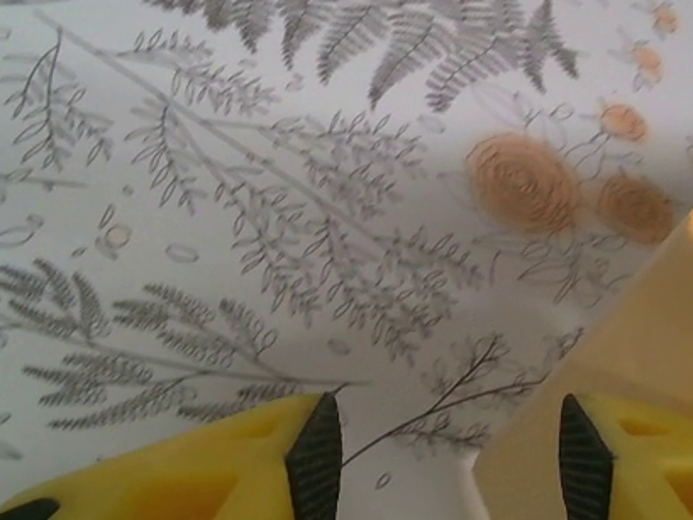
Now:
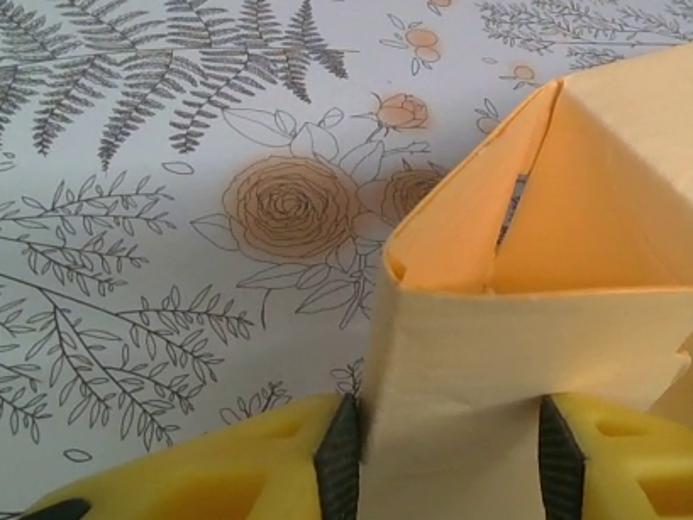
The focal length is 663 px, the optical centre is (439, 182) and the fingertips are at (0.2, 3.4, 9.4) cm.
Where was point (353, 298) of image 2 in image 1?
[567, 279]
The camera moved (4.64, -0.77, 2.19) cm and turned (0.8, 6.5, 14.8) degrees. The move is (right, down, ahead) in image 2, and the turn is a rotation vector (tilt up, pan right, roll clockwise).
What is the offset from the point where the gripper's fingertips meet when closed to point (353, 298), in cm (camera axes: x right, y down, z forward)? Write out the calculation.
In image 1: (567, 279)
Lens distortion: small
Corrected for the turn = (567, 279) rotated by (-0.8, -6.5, -14.8) degrees = (513, 261)
Shift in x = 513 - 353 = 160 px
Pixels from centre = 513 - 439 = 74 px
Depth = (focal length * move right - pixels from centre * move ahead) / shift = (663 * 4.64 - 74 * 2.19) / 160 = (3076.32 - 162.06) / 160 = 2914.26 / 160 = 18.2 cm
Right of the camera = (x - centre x) * depth / focal length = (353 - 439) * 18.2 / 663 = -2.4 cm
Down from the camera = (y - centre y) * depth / focal length = (298 - 182) * 18.2 / 663 = 3.2 cm
From the fingertips = (right, down, depth) - fingertips = (-2.4, 3.2, 18.2) - (0.2, 3.4, 9.4) = (-2.6, -0.2, 8.8) cm
Between the fingers? no
